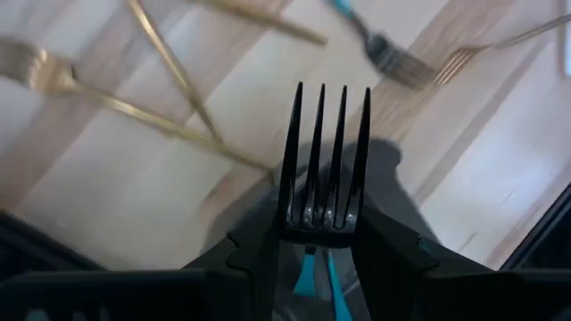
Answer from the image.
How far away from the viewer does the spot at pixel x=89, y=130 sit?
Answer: 0.181m, roughly.
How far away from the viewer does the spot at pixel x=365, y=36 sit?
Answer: 0.215m, roughly.
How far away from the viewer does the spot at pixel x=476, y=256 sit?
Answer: 0.282m, roughly.
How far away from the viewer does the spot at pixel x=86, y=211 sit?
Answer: 0.189m, roughly.
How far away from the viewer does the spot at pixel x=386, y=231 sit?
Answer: 0.078m, roughly.
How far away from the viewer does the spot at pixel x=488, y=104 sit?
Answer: 0.253m, roughly.
